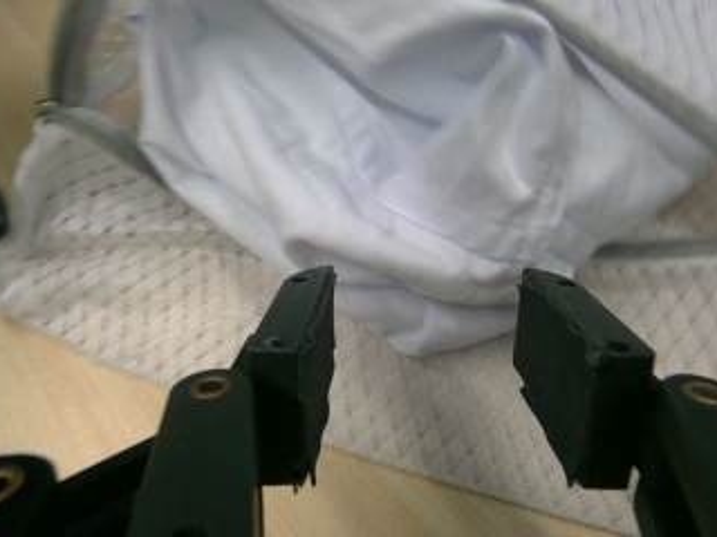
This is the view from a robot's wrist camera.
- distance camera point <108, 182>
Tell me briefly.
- Roughly 16 cm.
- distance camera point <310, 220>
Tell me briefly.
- Roughly 12 cm.
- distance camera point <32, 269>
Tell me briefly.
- Roughly 16 cm.
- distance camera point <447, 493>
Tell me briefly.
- Roughly 13 cm.
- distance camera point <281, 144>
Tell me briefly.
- Roughly 13 cm.
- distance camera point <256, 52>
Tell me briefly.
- Roughly 13 cm.
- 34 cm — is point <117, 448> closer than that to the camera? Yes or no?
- Yes
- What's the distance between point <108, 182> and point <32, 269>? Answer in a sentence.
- My estimate is 4 cm.
